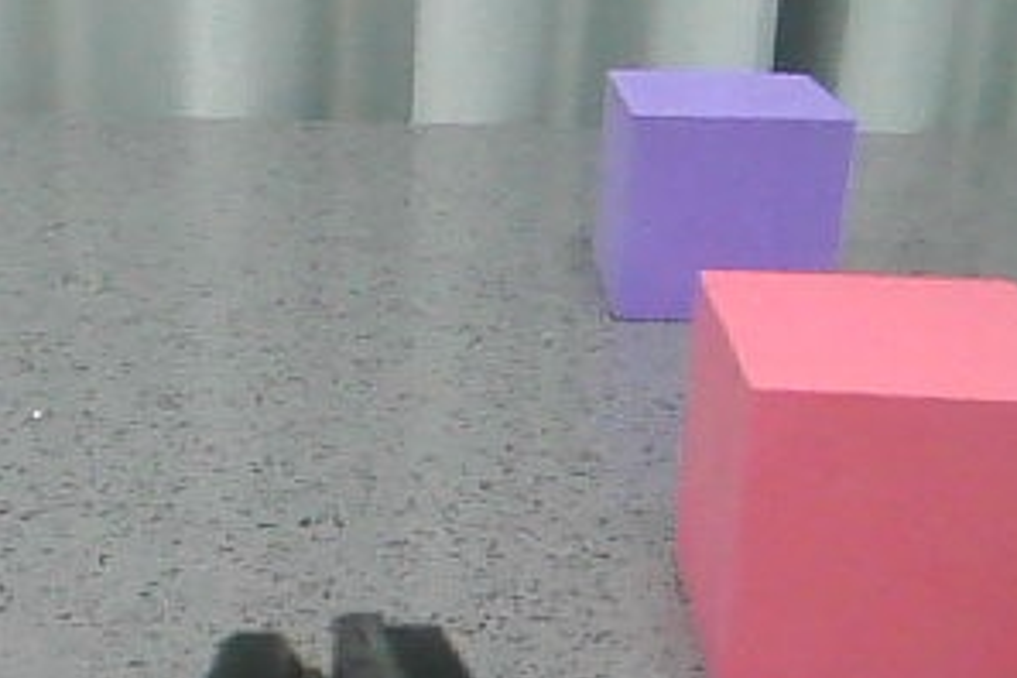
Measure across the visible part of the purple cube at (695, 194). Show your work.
Physical size ~ 6.5 cm
Endpoints: (602, 190), (842, 201)
Apparent size = sqrt((842 - 602)**2 + (201 - 190)**2) = 240 px
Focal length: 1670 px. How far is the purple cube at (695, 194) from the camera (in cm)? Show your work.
Depth = focal length * physical size / apparent size = 1670 * 6.5 / 240 = 45.2 cm
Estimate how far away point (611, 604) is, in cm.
32.2
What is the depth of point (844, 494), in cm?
27.5
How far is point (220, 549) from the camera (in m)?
0.340
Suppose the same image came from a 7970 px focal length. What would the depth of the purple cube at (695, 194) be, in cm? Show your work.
Depth = focal length * physical size / apparent size = 7970 * 6.5 / 240 = 215.9 cm
